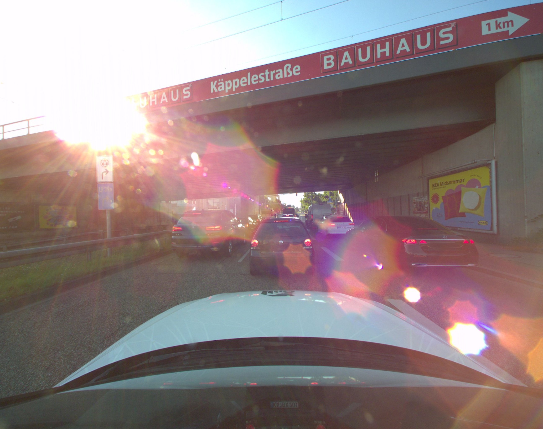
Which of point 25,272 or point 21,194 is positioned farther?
point 21,194

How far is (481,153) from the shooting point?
26.7ft

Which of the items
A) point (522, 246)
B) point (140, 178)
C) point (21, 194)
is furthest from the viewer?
point (21, 194)

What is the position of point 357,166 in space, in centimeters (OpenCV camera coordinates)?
(653, -368, 1618)

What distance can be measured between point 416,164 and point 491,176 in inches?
208

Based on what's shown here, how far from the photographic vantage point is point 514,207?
697cm

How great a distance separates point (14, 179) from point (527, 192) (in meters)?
30.6

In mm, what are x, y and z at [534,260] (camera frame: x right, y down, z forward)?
(6718, 1208, 5262)

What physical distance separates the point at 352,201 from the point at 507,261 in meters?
22.6

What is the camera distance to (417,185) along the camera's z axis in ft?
41.5

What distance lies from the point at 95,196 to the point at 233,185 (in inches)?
803

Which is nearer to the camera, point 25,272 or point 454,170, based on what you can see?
point 25,272

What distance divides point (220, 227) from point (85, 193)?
30.0m

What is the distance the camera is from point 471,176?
28.1ft

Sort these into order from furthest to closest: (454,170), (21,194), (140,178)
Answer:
(21,194)
(140,178)
(454,170)

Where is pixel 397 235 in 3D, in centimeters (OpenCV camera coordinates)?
(310, 56, 514)

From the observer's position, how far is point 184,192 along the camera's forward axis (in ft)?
97.3

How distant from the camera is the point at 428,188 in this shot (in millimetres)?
11331

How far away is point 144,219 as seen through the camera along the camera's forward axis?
36.0 m

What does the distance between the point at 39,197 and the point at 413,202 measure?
34.9 metres

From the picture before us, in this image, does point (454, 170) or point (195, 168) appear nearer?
point (454, 170)

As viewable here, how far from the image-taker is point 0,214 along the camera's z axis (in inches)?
733

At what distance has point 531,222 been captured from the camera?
6687 mm
